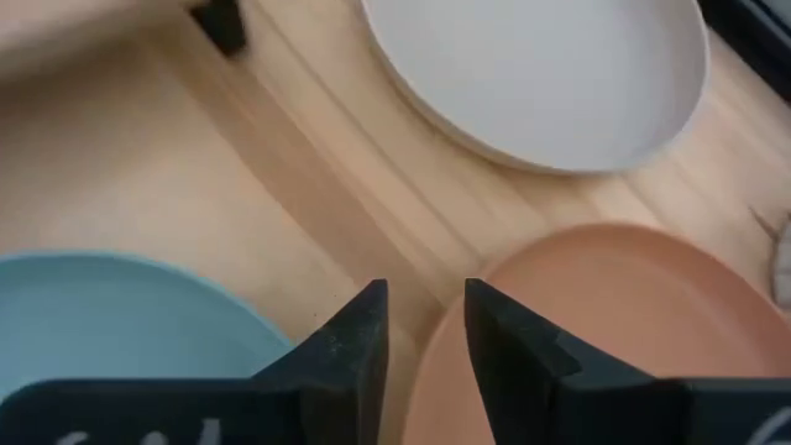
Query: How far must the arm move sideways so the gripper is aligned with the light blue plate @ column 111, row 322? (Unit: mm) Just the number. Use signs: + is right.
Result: -110
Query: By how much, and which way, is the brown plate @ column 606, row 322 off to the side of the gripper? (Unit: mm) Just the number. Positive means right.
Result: +89
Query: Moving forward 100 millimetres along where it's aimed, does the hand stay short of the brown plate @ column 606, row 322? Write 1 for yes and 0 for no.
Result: 0
